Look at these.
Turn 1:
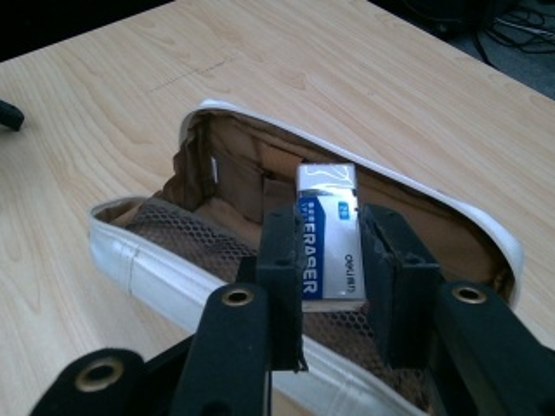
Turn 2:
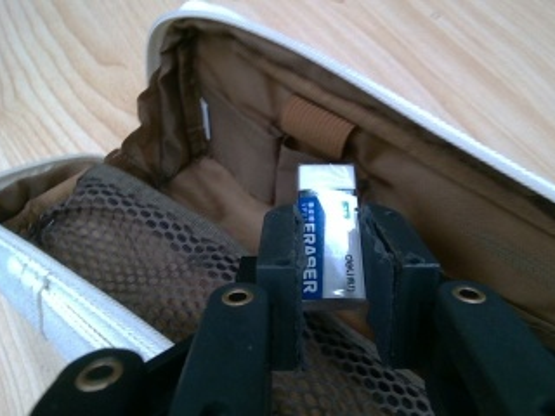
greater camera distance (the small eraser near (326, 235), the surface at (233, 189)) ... surface at (233, 189)
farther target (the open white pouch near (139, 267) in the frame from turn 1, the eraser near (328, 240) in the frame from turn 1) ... open white pouch
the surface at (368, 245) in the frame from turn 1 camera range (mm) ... 89
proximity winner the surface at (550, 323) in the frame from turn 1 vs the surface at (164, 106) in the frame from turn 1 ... surface at (550, 323) in the frame from turn 1
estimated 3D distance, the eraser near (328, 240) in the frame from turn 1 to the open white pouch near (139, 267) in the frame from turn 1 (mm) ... 123
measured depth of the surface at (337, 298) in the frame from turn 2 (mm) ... 89
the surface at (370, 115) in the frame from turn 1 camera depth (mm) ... 364
